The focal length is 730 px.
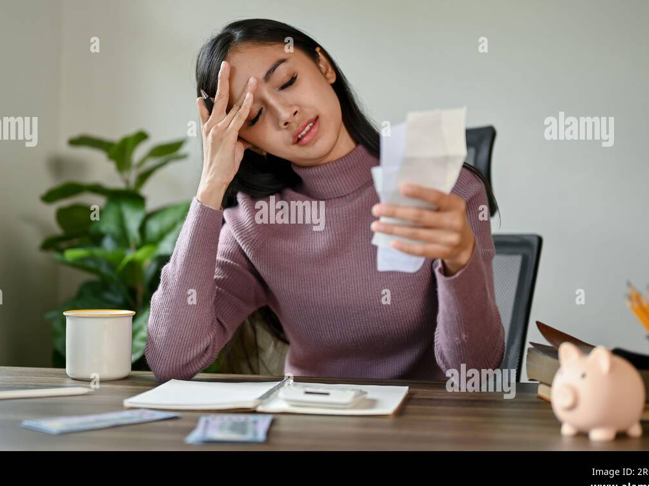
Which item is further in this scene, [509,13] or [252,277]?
[509,13]

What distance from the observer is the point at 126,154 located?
2770mm

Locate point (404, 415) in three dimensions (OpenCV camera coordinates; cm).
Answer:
(9, 20, 87)

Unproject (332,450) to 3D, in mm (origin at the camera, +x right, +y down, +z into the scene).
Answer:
(8, 193, 678)

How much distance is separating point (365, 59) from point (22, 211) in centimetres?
146

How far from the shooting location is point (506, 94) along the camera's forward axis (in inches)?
110

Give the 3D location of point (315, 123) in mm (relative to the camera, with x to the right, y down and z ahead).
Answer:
(-17, -217, 1321)

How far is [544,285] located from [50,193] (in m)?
1.87

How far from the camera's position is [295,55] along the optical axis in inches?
52.9

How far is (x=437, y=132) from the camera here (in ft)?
2.49

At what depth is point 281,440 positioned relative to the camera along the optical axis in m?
0.73

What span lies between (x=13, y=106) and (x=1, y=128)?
0.12 m

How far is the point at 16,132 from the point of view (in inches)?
107

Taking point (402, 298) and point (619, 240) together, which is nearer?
point (402, 298)

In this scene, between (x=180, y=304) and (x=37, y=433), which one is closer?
(x=37, y=433)

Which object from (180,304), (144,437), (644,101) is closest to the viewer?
(144,437)

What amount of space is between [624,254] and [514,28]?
935 millimetres

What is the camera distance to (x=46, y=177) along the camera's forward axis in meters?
2.90

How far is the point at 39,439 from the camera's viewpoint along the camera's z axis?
0.71 meters

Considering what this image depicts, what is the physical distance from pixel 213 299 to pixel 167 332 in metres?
0.12

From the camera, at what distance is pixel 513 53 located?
2.80 metres

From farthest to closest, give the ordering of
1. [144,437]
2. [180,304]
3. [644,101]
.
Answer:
[644,101], [180,304], [144,437]

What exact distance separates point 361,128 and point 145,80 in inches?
71.8
